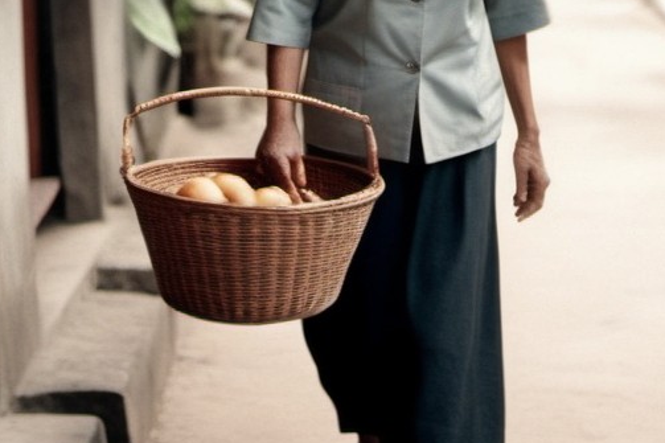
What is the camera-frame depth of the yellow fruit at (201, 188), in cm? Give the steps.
Edge pixels: (176, 193), (226, 198)
Actual span across the view ≈ 10.1 cm
Span in the image = √((226 − 176)² + (198 − 193)²) = 50 px
Focal length ≈ 1640 px
Depth = focal length × actual span / span in the image = 1640 × 10.1 / 50 = 331.3 cm
